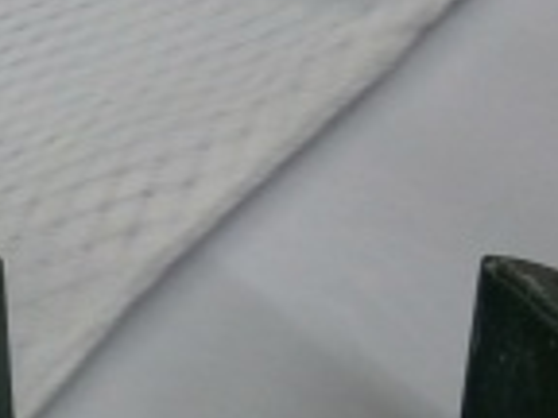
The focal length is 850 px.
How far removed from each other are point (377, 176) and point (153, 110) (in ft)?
0.157

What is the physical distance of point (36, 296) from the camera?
5.91 inches

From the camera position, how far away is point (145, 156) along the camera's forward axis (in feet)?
0.542

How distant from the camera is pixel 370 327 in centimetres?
14.0

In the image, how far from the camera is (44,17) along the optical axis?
0.191 metres

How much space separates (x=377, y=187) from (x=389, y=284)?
0.020m

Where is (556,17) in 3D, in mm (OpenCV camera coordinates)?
(52, -36, 172)

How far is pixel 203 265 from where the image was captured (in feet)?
0.492

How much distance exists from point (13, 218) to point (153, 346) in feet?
0.137

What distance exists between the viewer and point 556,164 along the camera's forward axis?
0.153 metres

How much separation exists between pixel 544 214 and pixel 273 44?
0.064 meters

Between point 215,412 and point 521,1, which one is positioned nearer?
point 215,412

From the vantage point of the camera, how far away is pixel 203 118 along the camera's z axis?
0.169m

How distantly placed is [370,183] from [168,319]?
0.144ft

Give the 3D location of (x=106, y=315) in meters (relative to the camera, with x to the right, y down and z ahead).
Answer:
(-0.031, 0.019, 0.146)

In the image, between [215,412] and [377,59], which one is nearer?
[215,412]

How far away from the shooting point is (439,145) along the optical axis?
0.159 metres

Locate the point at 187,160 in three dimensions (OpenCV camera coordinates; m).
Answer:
(-0.018, -0.009, 0.163)

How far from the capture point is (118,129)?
0.170 metres

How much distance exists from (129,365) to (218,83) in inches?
2.47
